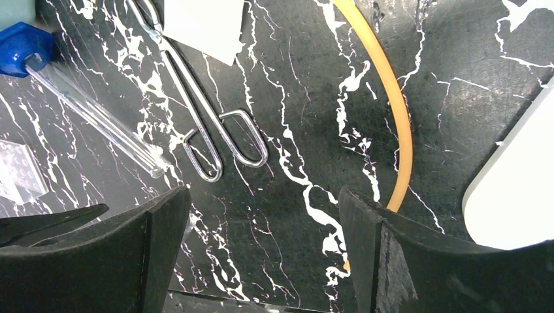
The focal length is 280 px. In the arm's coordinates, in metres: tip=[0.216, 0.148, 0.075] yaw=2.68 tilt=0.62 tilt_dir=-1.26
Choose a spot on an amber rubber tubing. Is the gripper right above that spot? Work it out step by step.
Amber rubber tubing: pixel (396, 111)
Going straight down, the gripper lands at: (305, 149)
Error right in the image ≈ 0.055 m
Error up in the image ≈ 0.036 m
Image right, in the arm's axes = (cos(yaw), sin(yaw)) = (cos(2.68), sin(2.68)) = (-0.895, 0.445)
Image up, in the arm's axes = (-sin(yaw), cos(yaw)) = (-0.445, -0.895)
Move = error right × image right + error up × image up = 0.055 × (-0.895, 0.445) + 0.036 × (-0.445, -0.895) = (-0.065, -0.008) m
Goal = tip + move = (0.216, 0.148) + (-0.065, -0.008) = (0.151, 0.140) m
Distance to move = √((-0.065)² + (-0.008)²) = 0.065 m
Lined up (within 0.02 m)? 0.065 ≥ 0.02, so no
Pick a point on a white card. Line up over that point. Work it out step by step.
White card: pixel (202, 26)
Going straight down, the gripper lands at: (305, 149)
Error right in the image ≈ -0.075 m
Error up in the image ≈ 0.080 m
Image right, in the arm's axes = (cos(yaw), sin(yaw)) = (cos(2.68), sin(2.68)) = (-0.895, 0.445)
Image up, in the arm's axes = (-sin(yaw), cos(yaw)) = (-0.445, -0.895)
Move = error right × image right + error up × image up = -0.075 × (-0.895, 0.445) + 0.080 × (-0.445, -0.895) = (0.032, -0.105) m
Goal = tip + move = (0.216, 0.148) + (0.032, -0.105) = (0.248, 0.043) m
Distance to move = √(0.032² + (-0.105)²) = 0.110 m
Lined up already (within 0.02 m)? 0.110 ≥ 0.02, so no
